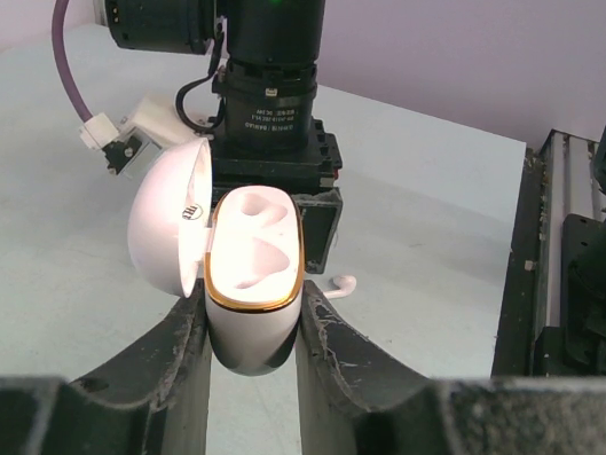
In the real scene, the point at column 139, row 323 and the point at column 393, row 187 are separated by 299 mm, point to point.
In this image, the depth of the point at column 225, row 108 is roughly 311 mm.
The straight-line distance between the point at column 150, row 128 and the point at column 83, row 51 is 498 mm.
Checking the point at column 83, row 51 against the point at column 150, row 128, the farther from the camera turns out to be the point at column 83, row 51.
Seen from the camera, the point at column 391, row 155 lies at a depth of 575 mm.
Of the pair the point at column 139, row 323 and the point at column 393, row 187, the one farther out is the point at column 393, row 187.
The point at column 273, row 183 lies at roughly 317 mm from the camera.
